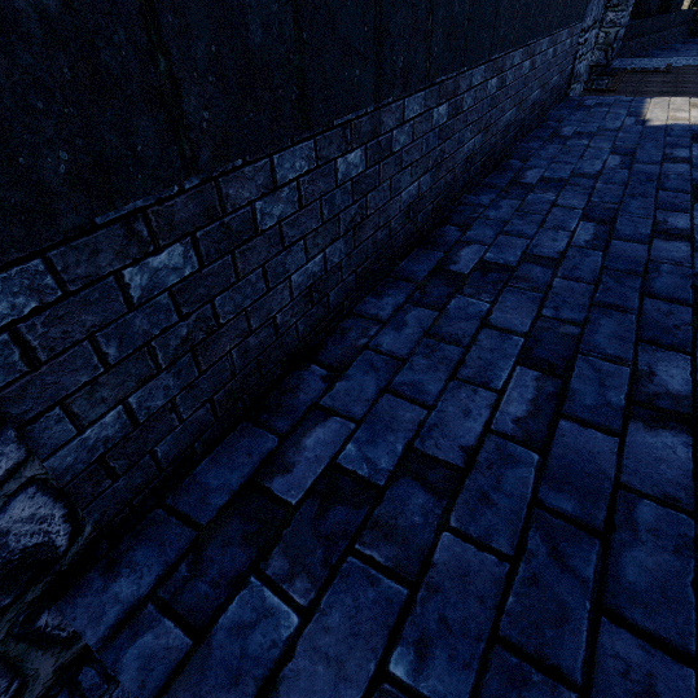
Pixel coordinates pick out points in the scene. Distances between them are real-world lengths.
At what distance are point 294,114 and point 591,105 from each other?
7.71m

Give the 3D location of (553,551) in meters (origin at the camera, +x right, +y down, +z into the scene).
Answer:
(0.74, 0.73, 1.58)

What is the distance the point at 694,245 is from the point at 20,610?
4.52 meters

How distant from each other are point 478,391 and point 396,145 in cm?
167

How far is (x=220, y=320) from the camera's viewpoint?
1.79 m

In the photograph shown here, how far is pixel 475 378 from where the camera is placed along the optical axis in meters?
2.26

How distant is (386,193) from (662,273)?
78.4 inches

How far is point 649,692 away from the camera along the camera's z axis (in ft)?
4.21

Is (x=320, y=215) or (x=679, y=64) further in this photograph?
(x=679, y=64)

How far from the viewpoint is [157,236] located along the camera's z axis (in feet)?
4.55

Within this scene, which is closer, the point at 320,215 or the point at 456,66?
the point at 320,215

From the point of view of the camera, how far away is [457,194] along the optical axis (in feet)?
13.5

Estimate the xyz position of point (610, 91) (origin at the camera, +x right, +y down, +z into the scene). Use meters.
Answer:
(6.32, -6.27, 10.15)

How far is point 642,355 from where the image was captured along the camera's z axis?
236 cm

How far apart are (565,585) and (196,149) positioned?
1973 mm

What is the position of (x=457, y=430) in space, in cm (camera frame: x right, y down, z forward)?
(51, 38, 201)

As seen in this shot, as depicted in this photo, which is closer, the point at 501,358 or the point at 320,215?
the point at 320,215

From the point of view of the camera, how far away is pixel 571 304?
273 cm

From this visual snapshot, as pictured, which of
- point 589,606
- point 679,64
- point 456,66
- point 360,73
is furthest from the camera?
point 679,64

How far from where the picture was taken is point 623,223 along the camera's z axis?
3595mm

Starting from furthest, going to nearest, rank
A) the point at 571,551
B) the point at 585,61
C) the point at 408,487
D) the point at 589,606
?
the point at 585,61, the point at 408,487, the point at 571,551, the point at 589,606

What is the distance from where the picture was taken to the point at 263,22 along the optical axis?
148cm

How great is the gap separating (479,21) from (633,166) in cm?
264
